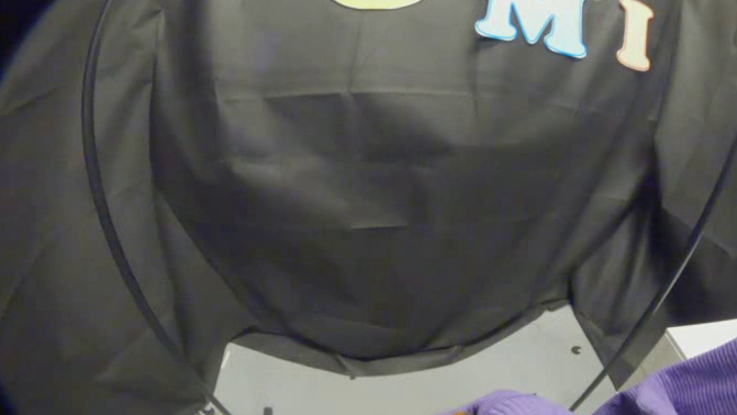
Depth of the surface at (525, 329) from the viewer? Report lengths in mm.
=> 1266 mm
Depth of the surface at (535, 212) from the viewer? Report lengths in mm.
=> 957 mm
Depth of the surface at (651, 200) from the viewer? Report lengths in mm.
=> 897 mm
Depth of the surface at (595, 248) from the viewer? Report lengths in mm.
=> 1034 mm
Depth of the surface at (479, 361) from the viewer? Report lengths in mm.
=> 1181 mm
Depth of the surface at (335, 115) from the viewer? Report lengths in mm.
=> 853 mm
